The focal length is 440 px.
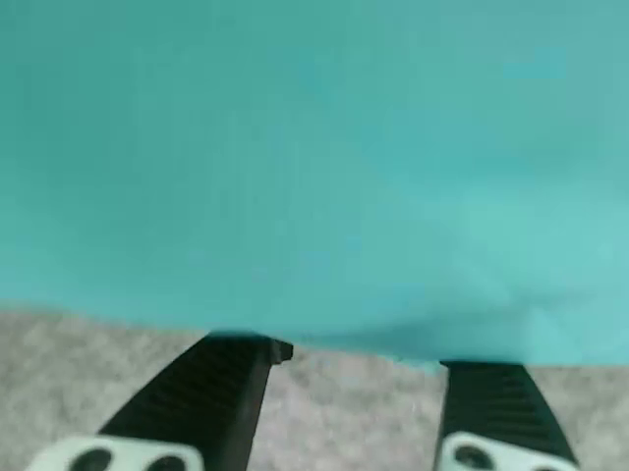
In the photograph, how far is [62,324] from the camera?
0.145 meters

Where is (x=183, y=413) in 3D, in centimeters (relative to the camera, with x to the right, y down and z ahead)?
(-2.7, 3.4, 8.4)

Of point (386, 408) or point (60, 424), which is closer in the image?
point (386, 408)

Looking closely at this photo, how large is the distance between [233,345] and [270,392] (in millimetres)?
56

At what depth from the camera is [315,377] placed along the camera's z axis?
0.150m

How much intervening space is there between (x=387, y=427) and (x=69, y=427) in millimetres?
127

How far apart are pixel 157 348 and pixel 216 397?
67 millimetres

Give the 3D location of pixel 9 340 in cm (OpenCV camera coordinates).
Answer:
(-10.7, 3.6, 15.1)

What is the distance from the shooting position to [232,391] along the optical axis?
92mm

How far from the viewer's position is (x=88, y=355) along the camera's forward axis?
15.2 centimetres

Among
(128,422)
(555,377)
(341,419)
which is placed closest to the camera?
(128,422)

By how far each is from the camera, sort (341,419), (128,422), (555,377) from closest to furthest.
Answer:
1. (128,422)
2. (555,377)
3. (341,419)

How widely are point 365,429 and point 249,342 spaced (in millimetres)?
77

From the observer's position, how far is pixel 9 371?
0.529 ft

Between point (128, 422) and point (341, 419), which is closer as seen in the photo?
point (128, 422)

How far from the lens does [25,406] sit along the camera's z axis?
173 mm

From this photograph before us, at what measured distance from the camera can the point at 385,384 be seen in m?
0.149

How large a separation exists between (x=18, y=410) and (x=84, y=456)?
14.0 centimetres

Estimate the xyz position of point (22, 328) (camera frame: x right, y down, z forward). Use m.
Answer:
(-0.100, 0.031, 0.147)

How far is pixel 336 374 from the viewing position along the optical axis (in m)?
0.148

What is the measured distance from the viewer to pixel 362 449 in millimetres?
171

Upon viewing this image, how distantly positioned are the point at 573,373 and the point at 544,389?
0.010 meters
